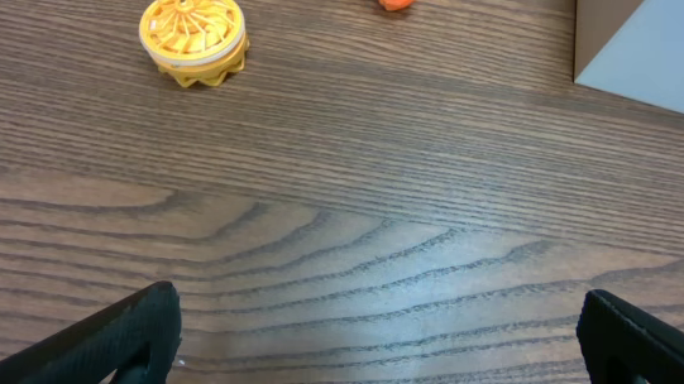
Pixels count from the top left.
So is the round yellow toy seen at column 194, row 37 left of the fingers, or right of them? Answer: left
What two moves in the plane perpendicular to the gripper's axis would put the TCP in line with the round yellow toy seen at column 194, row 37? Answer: 93 mm to the left and 37 mm up
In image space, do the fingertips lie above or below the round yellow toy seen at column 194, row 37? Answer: below
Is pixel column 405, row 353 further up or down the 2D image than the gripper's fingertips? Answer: down
